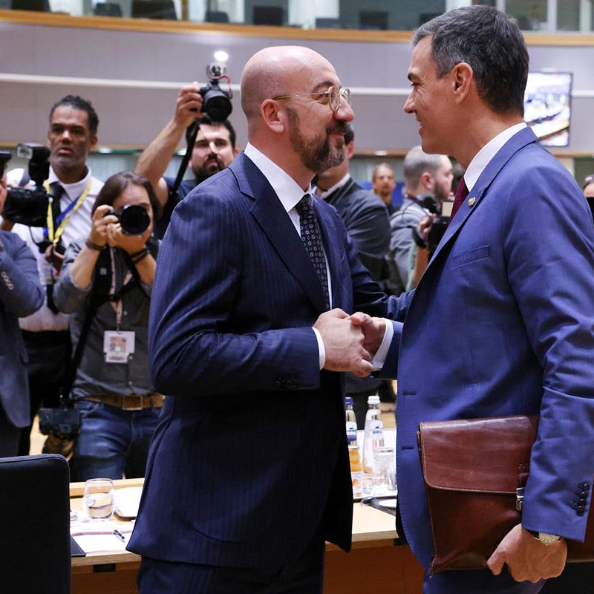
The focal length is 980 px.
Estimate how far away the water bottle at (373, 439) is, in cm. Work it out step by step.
Edge pixels: (377, 395), (370, 473)
Real span ≈ 23.1 cm
Span in the image = sqrt((377 - 370)^2 + (473 - 395)^2) = 78 px
Distance from the camera = focal length * real span / span in the image = 980 * 23.1 / 78 = 290.2 cm
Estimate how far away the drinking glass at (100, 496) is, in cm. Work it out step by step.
Edge pixels: (98, 478), (98, 519)
Real span ≈ 10.5 cm
Span in the image = 519 - 478 = 41 px
Distance from the camera = focal length * real span / span in the image = 980 * 10.5 / 41 = 251.0 cm
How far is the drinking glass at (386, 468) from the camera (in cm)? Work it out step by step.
Edge pixels: (384, 447), (385, 496)
Real span ≈ 14.2 cm
Span in the image = sqrt((385 - 384)^2 + (496 - 447)^2) = 49 px
Distance from the camera = focal length * real span / span in the image = 980 * 14.2 / 49 = 284.0 cm
